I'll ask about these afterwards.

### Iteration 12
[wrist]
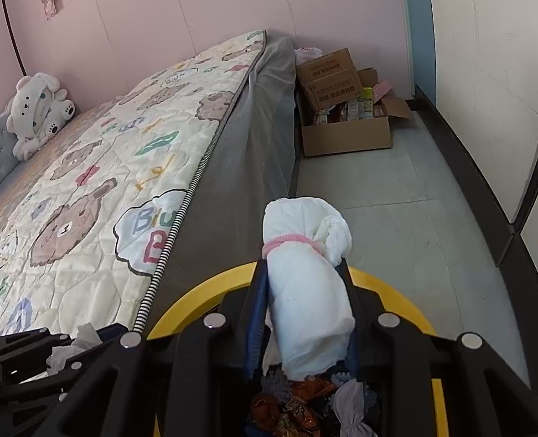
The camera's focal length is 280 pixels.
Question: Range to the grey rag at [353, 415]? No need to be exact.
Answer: 28 centimetres

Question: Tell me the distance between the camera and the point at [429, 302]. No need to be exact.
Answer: 69 centimetres

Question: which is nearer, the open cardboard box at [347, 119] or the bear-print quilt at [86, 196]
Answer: The bear-print quilt

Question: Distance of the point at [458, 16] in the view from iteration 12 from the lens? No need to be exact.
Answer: 56 centimetres

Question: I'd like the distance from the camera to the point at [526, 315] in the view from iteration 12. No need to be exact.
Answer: 45 centimetres


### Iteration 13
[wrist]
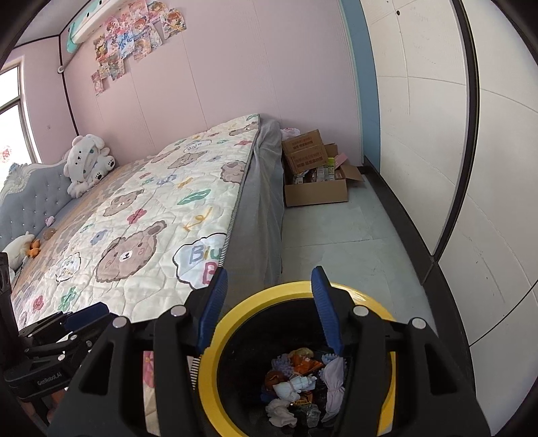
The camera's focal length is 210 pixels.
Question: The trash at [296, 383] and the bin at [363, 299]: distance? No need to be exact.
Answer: 23 centimetres

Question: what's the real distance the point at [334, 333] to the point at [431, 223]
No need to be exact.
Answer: 82 centimetres


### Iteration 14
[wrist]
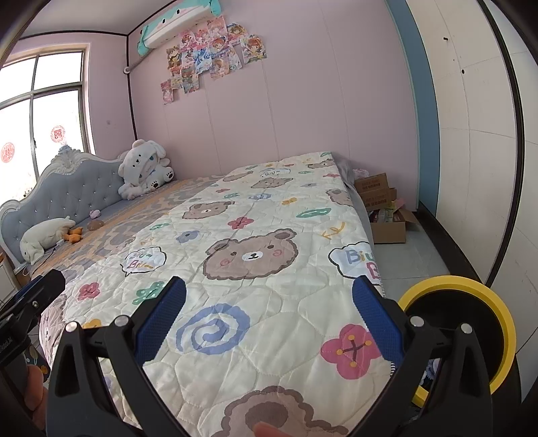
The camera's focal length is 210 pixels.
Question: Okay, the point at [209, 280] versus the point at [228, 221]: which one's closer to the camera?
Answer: The point at [209, 280]

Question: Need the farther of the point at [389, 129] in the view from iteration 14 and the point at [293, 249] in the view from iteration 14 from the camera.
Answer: The point at [389, 129] in the view from iteration 14

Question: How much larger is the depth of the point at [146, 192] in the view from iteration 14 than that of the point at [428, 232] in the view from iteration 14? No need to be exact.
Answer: 60 centimetres

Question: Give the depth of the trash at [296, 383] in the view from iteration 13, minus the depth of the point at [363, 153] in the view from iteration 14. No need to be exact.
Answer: -120 centimetres

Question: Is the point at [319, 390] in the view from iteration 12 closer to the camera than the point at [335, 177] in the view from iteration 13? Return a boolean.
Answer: True

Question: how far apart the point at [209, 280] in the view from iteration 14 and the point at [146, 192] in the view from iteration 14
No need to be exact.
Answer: 190 centimetres

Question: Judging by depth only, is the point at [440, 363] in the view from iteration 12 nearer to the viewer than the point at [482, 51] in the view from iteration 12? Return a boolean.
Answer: True

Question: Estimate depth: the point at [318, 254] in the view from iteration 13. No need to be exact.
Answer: 105 centimetres

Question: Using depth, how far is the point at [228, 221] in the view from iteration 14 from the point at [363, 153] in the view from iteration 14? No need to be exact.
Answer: 133 centimetres

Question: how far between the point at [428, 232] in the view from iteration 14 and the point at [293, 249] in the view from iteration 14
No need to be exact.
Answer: 142 centimetres

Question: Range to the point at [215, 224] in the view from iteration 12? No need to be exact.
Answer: 41 centimetres

